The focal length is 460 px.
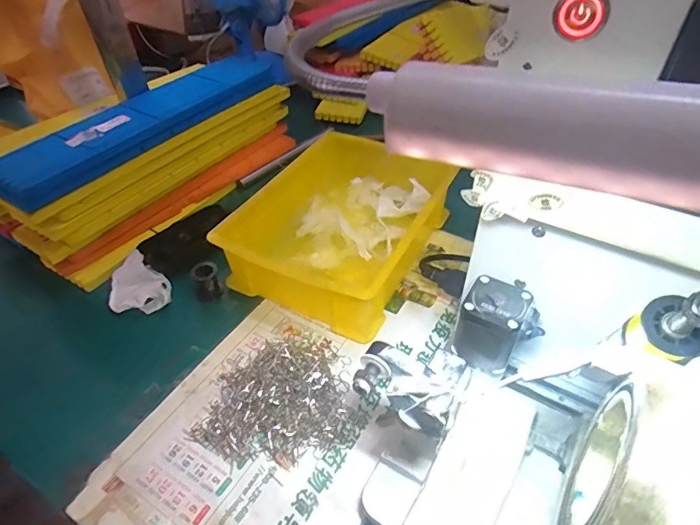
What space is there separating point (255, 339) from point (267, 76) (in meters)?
0.36

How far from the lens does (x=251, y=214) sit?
476mm

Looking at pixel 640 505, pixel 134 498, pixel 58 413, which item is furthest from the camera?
pixel 58 413

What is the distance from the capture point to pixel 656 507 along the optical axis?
0.16 meters

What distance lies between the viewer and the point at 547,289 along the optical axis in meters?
0.33

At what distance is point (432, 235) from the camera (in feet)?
1.77

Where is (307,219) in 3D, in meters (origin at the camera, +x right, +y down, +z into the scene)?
(-0.048, -0.049, 0.520)

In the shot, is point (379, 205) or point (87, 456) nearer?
point (87, 456)

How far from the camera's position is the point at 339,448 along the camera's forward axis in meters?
0.36

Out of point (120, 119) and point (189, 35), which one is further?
point (189, 35)

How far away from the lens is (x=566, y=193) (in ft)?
0.80

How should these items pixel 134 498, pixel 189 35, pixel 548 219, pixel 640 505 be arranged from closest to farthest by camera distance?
pixel 640 505, pixel 548 219, pixel 134 498, pixel 189 35

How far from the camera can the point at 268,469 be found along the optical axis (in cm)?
34.7

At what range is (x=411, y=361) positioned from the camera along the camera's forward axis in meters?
0.26

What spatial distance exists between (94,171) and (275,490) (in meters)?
0.35

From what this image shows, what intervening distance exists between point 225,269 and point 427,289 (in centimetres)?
22.2

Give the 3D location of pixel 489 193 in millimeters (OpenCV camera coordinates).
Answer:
(81, -40, 267)

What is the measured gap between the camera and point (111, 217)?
0.49m

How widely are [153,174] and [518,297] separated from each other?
407mm

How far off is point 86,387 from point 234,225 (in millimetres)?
197

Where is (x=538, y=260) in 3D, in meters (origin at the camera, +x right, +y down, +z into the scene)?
(0.134, -0.002, 0.324)

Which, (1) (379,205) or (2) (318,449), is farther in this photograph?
(1) (379,205)

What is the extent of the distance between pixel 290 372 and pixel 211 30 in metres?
0.78
